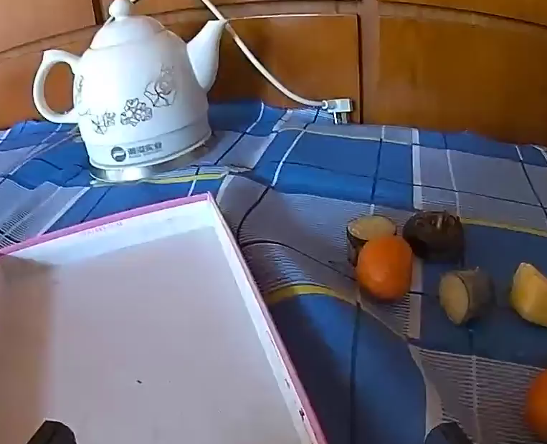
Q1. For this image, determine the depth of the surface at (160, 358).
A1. 9 in

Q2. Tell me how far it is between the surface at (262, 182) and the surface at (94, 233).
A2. 6 in

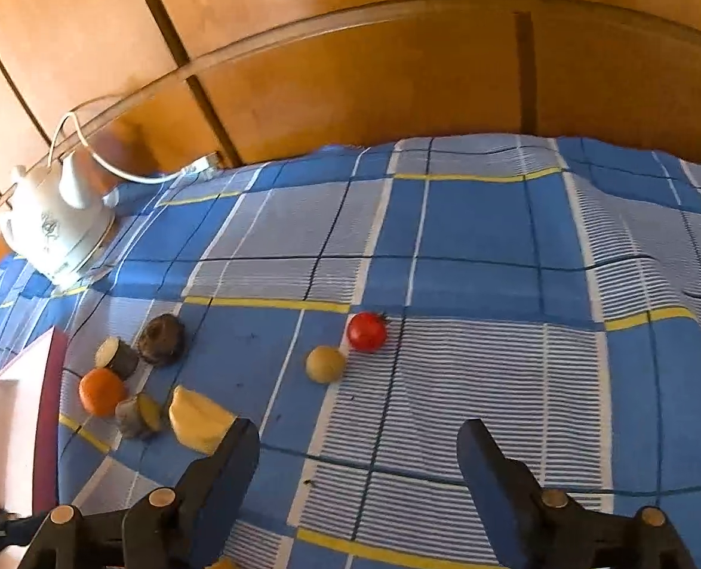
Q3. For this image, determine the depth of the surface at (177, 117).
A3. 17 in

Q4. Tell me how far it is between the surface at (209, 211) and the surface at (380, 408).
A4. 13 in

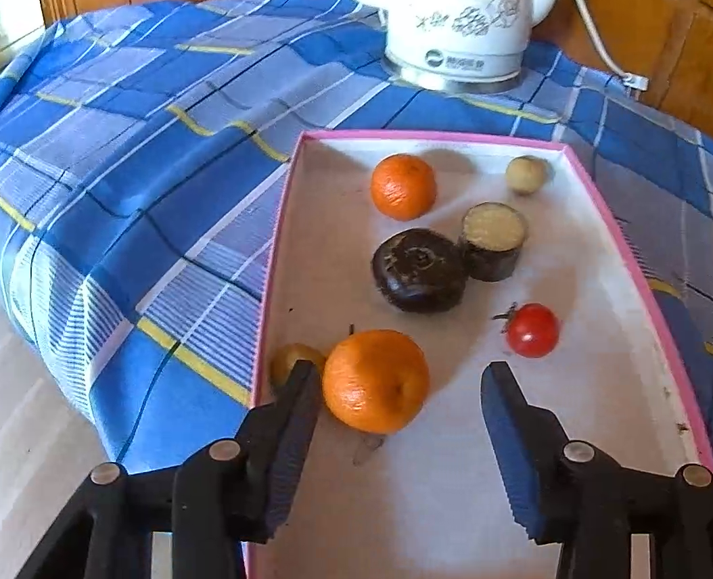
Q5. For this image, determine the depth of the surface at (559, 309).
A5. 8 in

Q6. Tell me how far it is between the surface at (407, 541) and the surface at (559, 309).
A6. 6 in

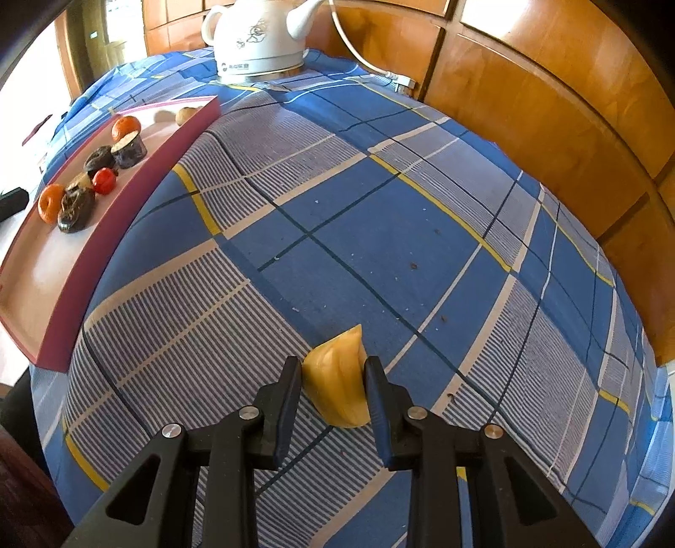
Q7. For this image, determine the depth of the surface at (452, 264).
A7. 7 in

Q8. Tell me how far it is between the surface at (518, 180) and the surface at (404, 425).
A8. 13 in

